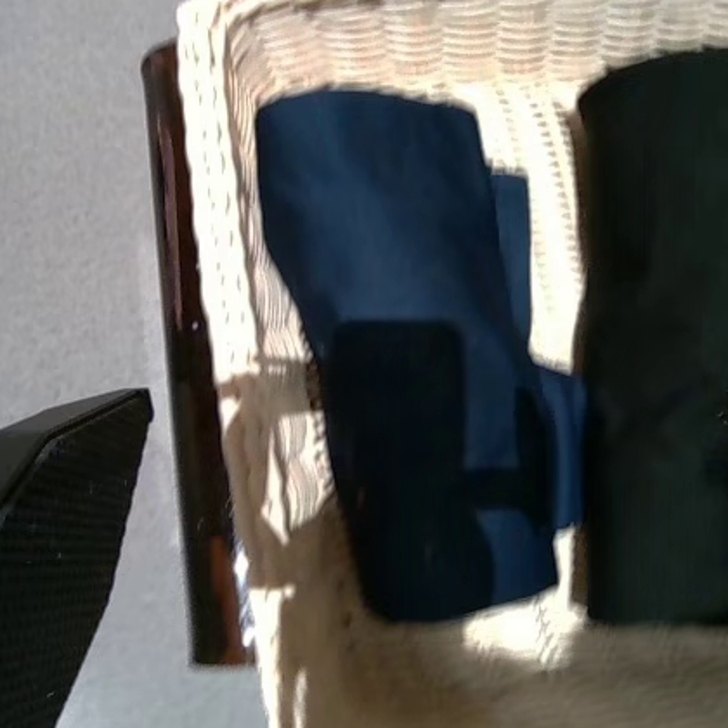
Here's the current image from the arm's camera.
What distance separates the navy garment at (x=401, y=377) from the camera (cm)?
25.3
What's your best estimate of how long the navy garment at (x=401, y=377) is (cm)?
20.2
